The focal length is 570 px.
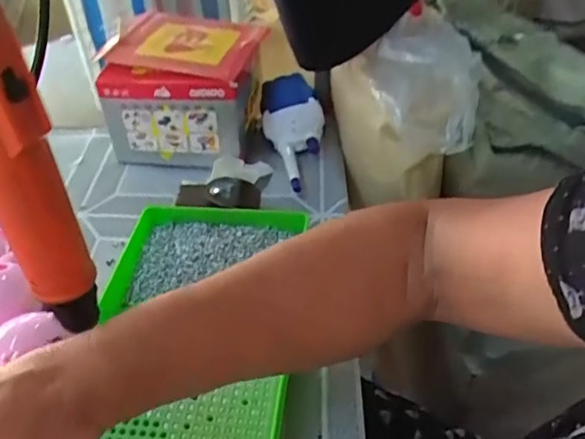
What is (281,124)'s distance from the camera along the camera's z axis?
57.5cm

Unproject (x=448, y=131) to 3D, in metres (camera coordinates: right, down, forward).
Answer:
(0.133, -0.075, 0.486)

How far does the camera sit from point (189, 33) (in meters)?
0.585

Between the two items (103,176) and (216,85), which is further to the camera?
(103,176)

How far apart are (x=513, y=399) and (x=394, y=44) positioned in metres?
0.477

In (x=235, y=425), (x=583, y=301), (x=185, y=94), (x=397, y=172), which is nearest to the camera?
(x=583, y=301)

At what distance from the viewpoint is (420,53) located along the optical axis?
43.0 cm

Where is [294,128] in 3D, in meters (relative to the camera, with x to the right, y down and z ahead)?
(0.002, -0.090, 0.563)

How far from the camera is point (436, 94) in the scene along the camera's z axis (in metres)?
0.502

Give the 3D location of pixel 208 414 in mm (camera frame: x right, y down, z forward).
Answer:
(-56, 130, 378)

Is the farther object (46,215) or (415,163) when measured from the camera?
(415,163)

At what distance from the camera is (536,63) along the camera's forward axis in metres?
0.680

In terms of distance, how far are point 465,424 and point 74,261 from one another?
60.7 cm

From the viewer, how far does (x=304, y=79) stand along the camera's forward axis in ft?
2.050

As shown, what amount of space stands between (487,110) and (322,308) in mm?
366

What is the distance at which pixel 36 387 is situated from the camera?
0.238m

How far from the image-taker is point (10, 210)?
24.9 cm

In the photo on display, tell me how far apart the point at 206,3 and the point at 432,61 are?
5.081 ft

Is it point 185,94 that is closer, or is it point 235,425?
point 235,425

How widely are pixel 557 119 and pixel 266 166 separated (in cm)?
30.2

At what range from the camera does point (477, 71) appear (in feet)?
1.560

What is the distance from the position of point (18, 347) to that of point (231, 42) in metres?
0.393

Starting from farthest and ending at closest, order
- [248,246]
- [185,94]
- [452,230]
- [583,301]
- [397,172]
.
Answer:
[397,172] → [185,94] → [248,246] → [452,230] → [583,301]
